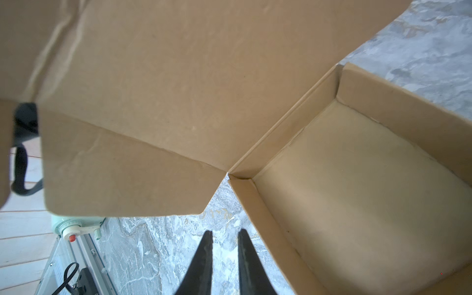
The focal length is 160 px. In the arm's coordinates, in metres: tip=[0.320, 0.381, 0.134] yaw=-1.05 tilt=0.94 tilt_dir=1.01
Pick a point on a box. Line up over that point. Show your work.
Box: at (181, 92)
Going straight down, the gripper lands at: (227, 239)
Offset right in the image: about -0.011 m
Offset up in the image: about 0.075 m
Image right, in the arm's axes = (cos(yaw), sin(yaw)) = (cos(-1.05), sin(-1.05)) = (0.498, -0.867)
Image up, in the arm's axes = (-sin(yaw), cos(yaw)) = (0.867, 0.498)
Move = offset right * image right + offset up * image up = -0.011 * (0.498, -0.867) + 0.075 * (0.867, 0.498) = (0.060, 0.047) m
Goal = tip + move = (0.320, 0.381) + (0.060, 0.047) = (0.380, 0.428) m
Length of the move = sqrt(0.060^2 + 0.047^2) = 0.076 m
Lined up already (within 0.02 m)? 0.076 >= 0.02, so no
